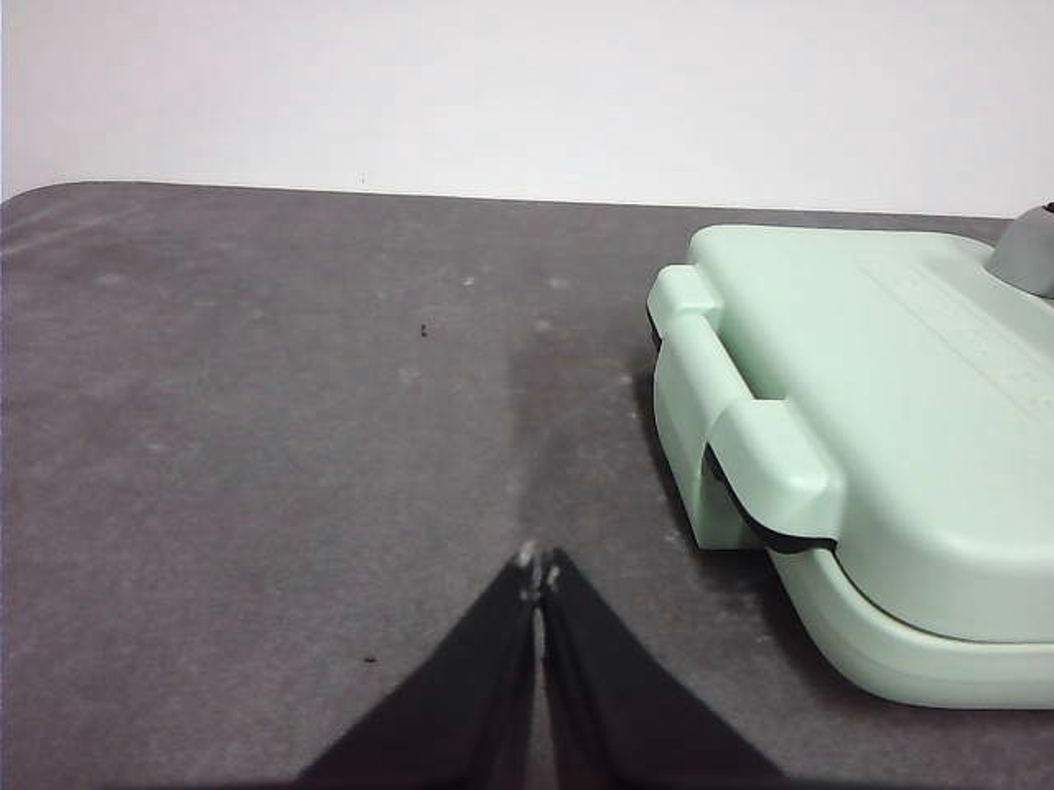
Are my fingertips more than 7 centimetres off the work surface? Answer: yes
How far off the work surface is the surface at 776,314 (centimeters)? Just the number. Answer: 8.5
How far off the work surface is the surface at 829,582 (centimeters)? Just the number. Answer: 5.2
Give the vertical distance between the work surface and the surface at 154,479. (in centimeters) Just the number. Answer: 0.0
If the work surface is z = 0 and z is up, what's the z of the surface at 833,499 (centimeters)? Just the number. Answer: 7.4
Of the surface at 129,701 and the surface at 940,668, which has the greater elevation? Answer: surface at 940,668
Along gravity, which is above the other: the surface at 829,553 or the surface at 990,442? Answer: surface at 990,442
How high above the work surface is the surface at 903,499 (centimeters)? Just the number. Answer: 8.4
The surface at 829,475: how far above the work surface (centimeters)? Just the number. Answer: 7.9
